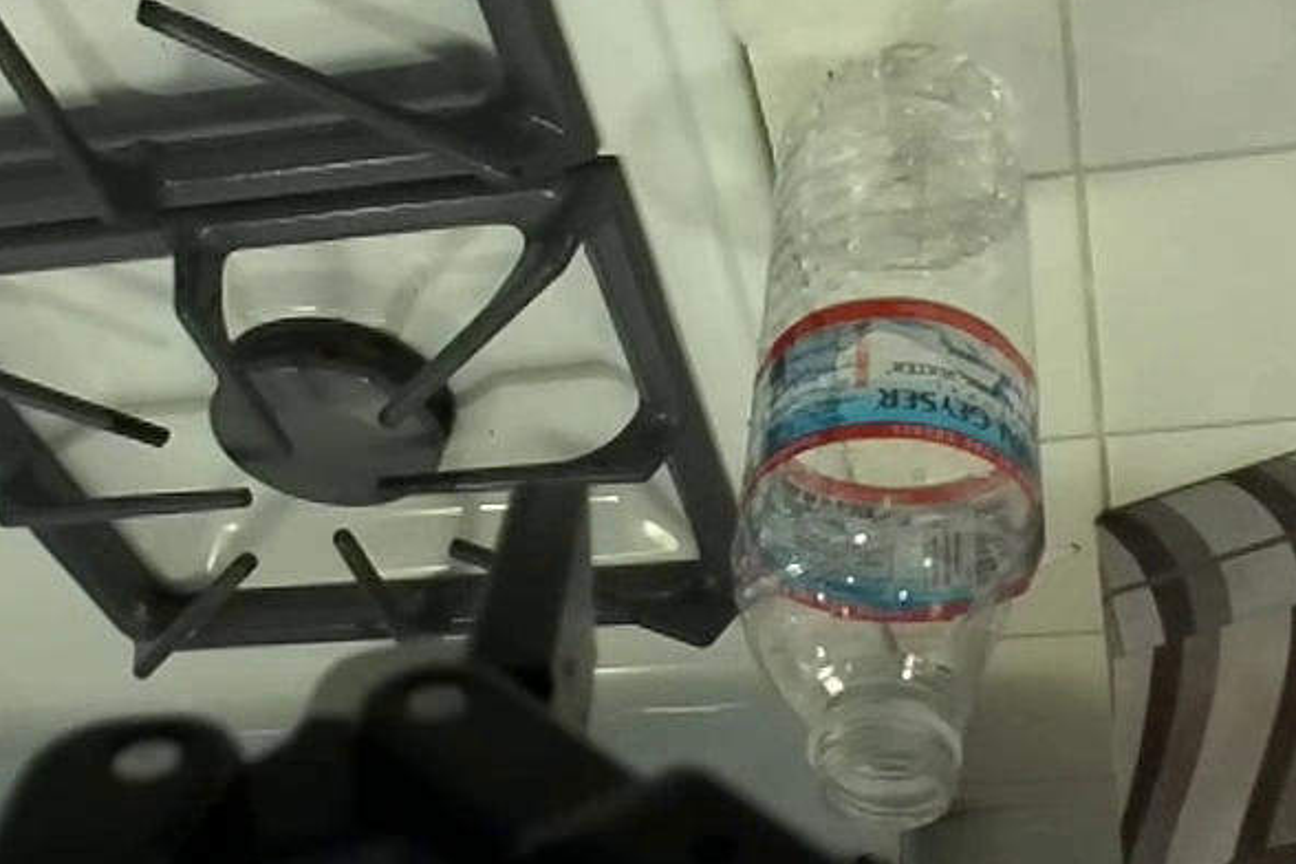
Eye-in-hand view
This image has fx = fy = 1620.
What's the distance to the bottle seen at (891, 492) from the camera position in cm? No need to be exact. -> 31 cm
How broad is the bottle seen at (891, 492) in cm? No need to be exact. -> 6 cm
